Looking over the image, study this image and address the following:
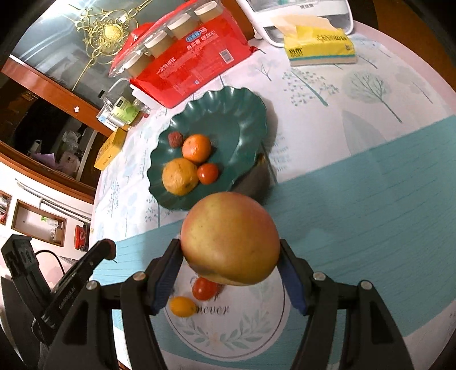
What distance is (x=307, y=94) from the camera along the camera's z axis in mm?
218

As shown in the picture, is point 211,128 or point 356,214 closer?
point 356,214

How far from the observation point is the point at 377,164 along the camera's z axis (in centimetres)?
14.2

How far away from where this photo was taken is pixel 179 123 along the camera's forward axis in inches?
13.12

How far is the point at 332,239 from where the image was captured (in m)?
0.151

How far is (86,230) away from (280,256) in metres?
1.602

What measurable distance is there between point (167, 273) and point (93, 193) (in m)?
1.441

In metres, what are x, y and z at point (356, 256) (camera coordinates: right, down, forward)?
(0.128, 0.061, 0.131)

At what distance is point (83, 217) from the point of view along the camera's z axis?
3.811 feet

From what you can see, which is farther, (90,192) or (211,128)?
(90,192)

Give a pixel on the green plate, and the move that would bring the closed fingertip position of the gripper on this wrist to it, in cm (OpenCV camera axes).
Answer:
(242, 120), offset (2.1, -15.6, 12.6)

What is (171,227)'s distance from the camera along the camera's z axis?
268 mm

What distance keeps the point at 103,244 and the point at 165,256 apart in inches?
5.79

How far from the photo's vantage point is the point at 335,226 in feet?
0.503

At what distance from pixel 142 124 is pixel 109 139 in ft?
0.621

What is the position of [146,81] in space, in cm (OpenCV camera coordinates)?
(-19.0, -26.5, 30.8)

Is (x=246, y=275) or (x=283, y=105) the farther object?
(x=283, y=105)

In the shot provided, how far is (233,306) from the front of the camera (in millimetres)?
178

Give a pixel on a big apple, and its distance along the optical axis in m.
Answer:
[230,238], 0.089 m

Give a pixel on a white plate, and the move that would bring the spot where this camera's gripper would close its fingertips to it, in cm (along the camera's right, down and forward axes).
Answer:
(228, 339), offset (-0.1, 14.2, 3.3)
